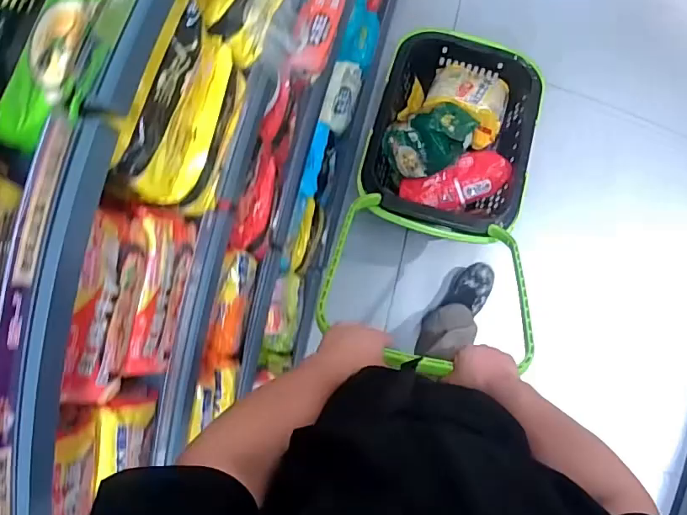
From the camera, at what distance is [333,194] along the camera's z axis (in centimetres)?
138.9

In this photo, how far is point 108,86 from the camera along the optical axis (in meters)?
0.357

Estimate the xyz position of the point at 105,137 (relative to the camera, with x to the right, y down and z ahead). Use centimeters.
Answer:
(-18.3, -9.8, 36.3)

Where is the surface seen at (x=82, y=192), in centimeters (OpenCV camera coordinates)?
(-19.3, -5.5, 35.0)

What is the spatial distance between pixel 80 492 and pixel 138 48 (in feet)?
1.399

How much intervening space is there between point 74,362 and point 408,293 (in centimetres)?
117.5

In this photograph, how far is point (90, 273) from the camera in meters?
0.430

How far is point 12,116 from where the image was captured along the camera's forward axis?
0.275 metres

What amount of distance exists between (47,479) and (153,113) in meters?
0.331

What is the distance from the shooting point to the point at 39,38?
27.1 cm

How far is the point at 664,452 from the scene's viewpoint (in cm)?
148.8

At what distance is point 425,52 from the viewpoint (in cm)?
127.2

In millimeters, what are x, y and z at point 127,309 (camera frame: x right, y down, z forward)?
(-224, 47, 503)

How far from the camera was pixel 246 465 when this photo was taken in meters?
0.417

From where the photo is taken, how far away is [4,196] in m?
0.300
